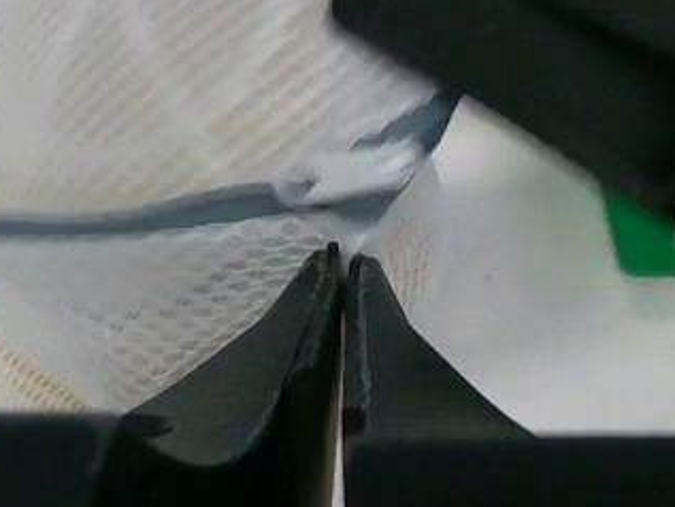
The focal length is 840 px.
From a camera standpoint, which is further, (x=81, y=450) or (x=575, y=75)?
(x=575, y=75)

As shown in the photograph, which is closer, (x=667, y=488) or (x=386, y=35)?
(x=667, y=488)

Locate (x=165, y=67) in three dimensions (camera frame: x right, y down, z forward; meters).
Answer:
(-0.036, -0.039, 0.171)

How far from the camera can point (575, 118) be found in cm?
13.5

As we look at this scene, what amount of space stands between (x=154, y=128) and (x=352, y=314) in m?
0.078

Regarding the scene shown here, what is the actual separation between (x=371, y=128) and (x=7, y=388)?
0.184 m

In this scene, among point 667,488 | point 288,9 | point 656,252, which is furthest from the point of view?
point 656,252

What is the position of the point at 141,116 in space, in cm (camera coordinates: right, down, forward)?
(-4.1, -2.9, 17.4)

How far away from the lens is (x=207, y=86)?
6.59 inches

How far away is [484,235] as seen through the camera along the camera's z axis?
0.383m

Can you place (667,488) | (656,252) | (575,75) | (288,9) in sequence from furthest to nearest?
(656,252) > (288,9) > (575,75) > (667,488)

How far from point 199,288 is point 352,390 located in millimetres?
82

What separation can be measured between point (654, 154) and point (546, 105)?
20mm

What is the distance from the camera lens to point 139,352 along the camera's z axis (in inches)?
6.98

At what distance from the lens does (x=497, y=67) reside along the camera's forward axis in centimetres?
14.3

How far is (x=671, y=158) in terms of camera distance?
4.97 inches

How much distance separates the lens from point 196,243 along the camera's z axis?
0.528 ft

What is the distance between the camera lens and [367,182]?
15.5 cm

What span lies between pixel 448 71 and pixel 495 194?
9.73 inches

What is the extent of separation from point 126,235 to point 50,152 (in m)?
0.034

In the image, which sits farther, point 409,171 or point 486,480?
point 409,171

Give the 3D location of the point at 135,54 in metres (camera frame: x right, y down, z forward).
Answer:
(-0.042, -0.042, 0.174)

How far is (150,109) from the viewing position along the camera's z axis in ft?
0.567
